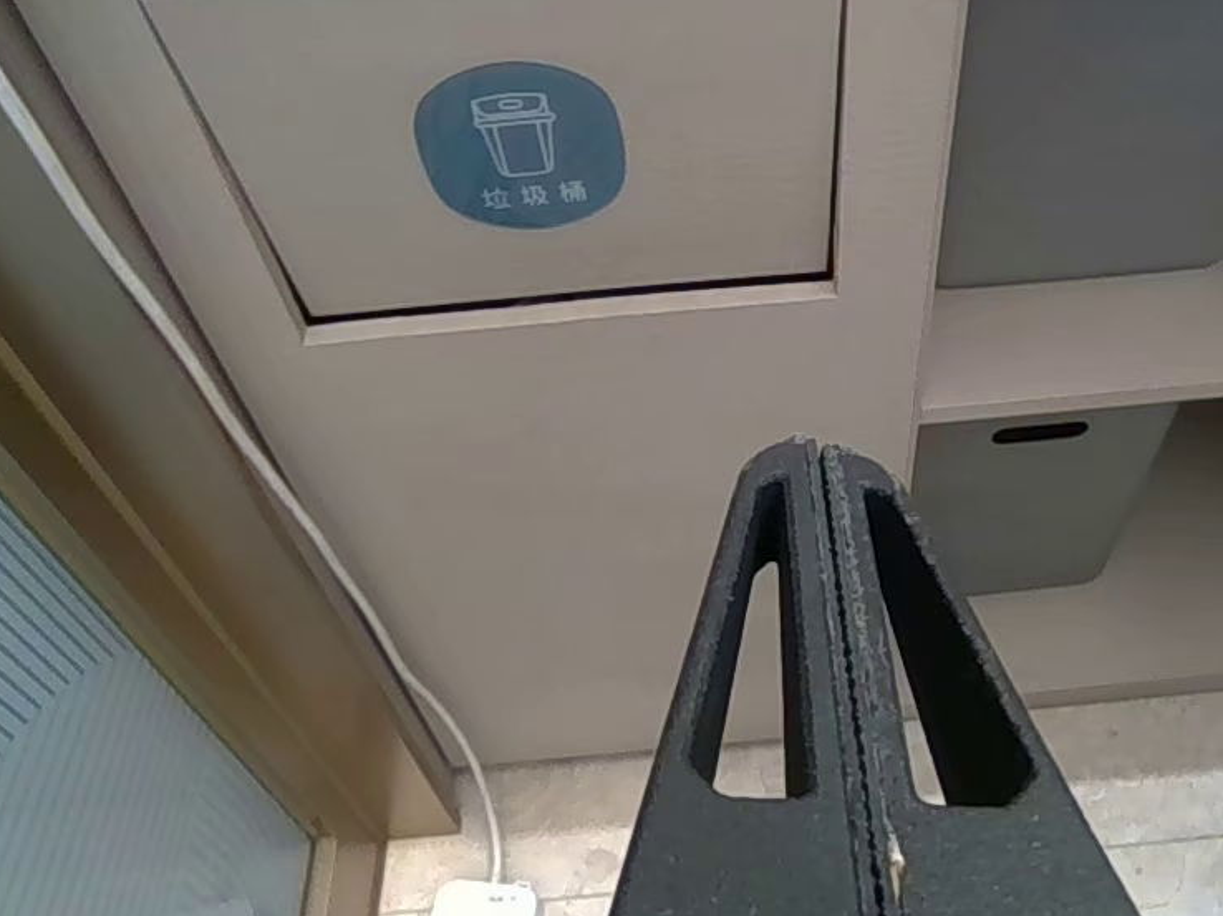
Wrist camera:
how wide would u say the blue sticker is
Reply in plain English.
The blue sticker is roughly 9.9 centimetres across.
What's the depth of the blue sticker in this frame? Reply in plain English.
From where the picture was taken, the blue sticker is about 52.1 centimetres away.
